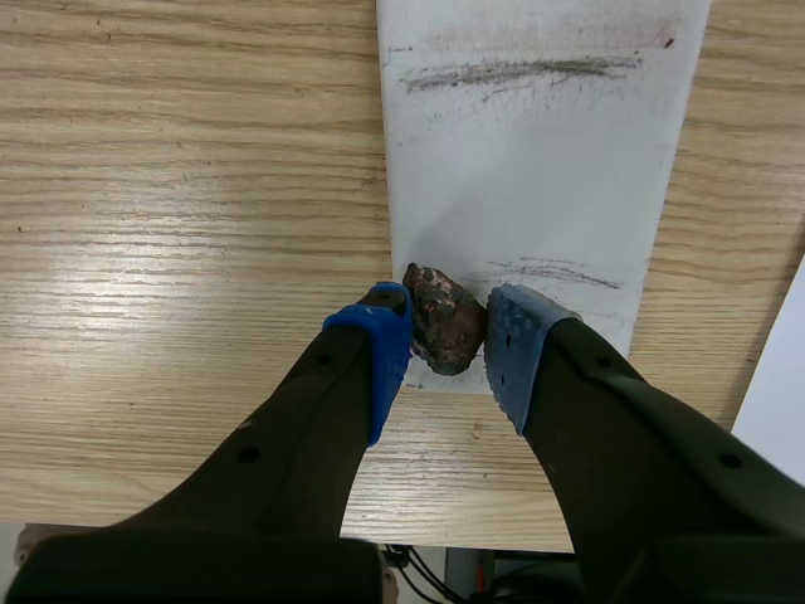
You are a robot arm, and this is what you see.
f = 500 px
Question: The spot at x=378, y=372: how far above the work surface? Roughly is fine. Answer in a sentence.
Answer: Measured up from the work surface, the spot at x=378, y=372 is at 1 inch.

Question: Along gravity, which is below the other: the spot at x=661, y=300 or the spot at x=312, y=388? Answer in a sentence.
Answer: Of the spot at x=661, y=300 and the spot at x=312, y=388, the spot at x=661, y=300 is lower.

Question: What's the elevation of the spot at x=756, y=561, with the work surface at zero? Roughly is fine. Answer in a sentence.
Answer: The spot at x=756, y=561 is 3 inches above the work surface.

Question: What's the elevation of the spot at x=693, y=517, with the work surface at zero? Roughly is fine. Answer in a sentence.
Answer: Relative to the work surface, the height of the spot at x=693, y=517 is 3 inches.

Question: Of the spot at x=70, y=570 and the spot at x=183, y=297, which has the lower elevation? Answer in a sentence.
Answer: The one that's lower is the spot at x=183, y=297.

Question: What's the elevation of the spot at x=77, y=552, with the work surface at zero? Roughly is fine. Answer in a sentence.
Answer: Measured up from the work surface, the spot at x=77, y=552 is at 4 inches.

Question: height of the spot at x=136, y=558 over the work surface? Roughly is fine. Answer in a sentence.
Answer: The spot at x=136, y=558 is 4 inches above the work surface.

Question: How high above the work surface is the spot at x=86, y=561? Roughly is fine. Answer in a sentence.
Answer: Relative to the work surface, the height of the spot at x=86, y=561 is 4 inches.

